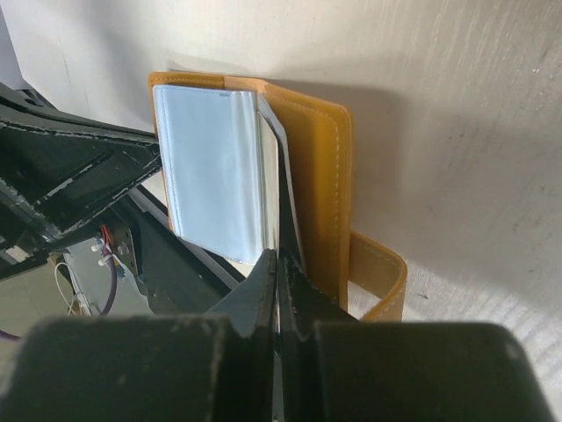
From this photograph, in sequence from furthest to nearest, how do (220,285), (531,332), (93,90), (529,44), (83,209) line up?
(93,90), (220,285), (83,209), (531,332), (529,44)

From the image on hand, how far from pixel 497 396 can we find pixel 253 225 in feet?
0.506

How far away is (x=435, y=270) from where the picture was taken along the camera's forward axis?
0.128 meters

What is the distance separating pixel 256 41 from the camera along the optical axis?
0.499ft

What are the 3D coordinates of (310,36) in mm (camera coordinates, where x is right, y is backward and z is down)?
(12, -133, -69)

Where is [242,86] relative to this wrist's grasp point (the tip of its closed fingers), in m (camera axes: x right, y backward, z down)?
(-0.016, -0.006, -0.075)

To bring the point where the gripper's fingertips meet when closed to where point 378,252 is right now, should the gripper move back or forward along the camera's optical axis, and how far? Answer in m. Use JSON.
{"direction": "back", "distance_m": 0.020}

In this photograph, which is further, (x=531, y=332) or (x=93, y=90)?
(x=93, y=90)

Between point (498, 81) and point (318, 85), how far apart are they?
0.211 ft

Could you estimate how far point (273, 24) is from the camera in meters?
0.143

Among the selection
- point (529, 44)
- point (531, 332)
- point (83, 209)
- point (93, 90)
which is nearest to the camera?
point (529, 44)

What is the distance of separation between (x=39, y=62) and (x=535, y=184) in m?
0.479

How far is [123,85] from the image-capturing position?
0.253 metres

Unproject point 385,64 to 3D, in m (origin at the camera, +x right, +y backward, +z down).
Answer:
(0.037, -0.117, -0.051)

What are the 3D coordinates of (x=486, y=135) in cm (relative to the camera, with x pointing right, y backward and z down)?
(6.3, -10.3, -2.4)

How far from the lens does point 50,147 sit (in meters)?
0.180

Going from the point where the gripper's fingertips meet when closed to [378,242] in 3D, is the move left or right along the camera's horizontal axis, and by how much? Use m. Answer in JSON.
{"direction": "right", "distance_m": 0.042}

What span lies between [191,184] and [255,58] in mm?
76

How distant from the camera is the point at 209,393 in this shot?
1.12 inches

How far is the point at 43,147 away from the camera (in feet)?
0.587

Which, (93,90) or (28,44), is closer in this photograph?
(93,90)

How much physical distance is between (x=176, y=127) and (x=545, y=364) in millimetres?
187

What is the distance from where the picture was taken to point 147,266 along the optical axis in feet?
1.118

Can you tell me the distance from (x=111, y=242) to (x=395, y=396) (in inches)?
15.48

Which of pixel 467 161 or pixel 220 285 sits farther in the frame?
pixel 220 285

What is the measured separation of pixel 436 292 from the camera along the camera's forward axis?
5.13 inches

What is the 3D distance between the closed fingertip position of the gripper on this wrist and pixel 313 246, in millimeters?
18
